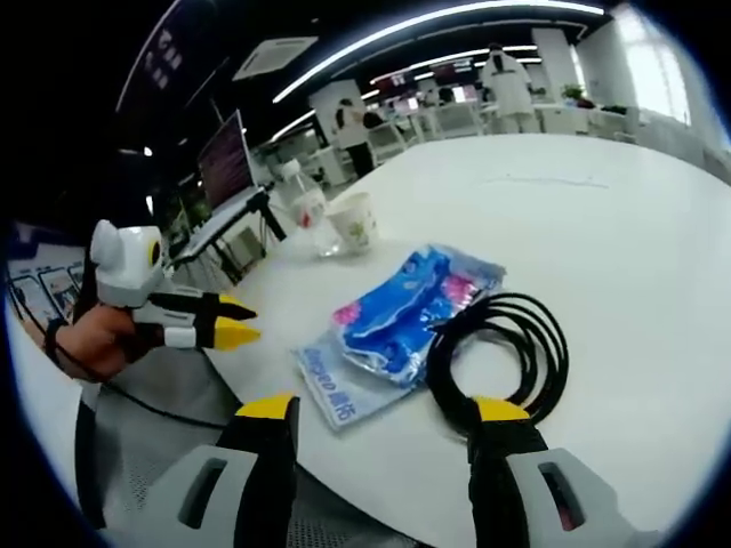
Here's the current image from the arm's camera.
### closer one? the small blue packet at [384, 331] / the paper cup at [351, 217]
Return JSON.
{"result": "small blue packet"}

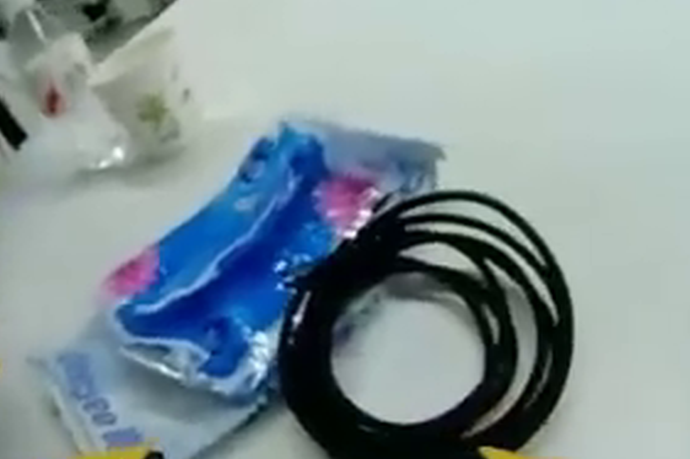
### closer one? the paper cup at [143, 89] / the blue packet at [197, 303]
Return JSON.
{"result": "blue packet"}

